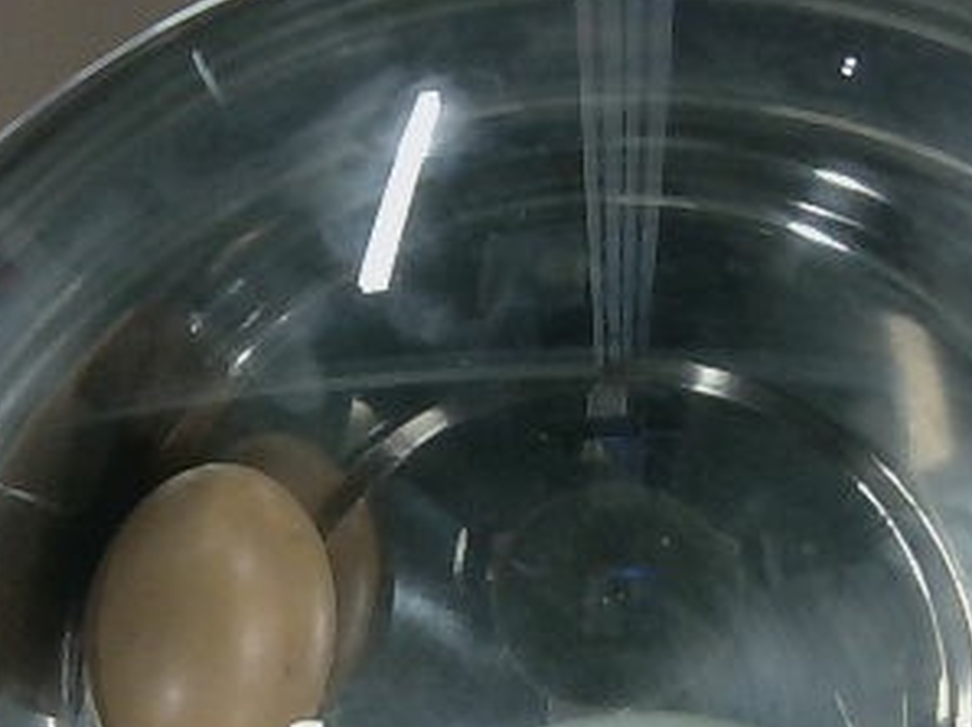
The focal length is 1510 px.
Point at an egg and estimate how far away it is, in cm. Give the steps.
Pixel: (216, 627)
Edge pixels: (83, 634), (337, 634)
Span in the image = 337 - 83 = 254 px
True span ≈ 4.1 cm
Distance = focal length · true span / span in the image = 1510 · 4.1 / 254 = 24.4 cm
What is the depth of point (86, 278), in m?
0.199
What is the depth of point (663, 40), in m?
0.194
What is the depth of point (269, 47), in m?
0.187
